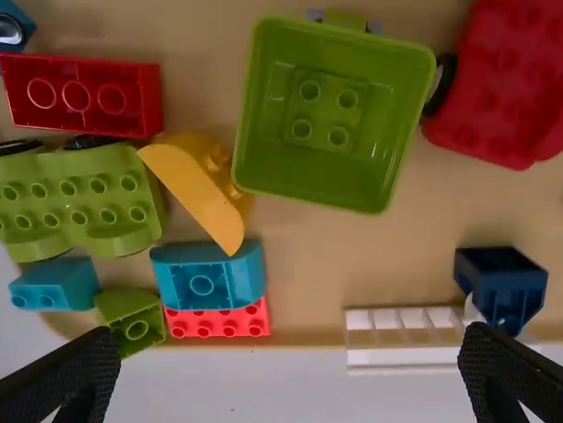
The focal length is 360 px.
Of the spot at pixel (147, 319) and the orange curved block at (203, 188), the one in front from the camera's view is the orange curved block at (203, 188).
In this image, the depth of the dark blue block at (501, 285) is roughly 16.9 cm.
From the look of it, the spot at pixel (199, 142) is 17.2 cm from the camera.
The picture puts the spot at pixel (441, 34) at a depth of 15.7 cm.
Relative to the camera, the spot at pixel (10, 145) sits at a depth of 18.7 cm.
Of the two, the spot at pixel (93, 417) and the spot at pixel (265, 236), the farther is the spot at pixel (265, 236).
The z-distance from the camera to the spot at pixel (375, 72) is 14.9 cm.
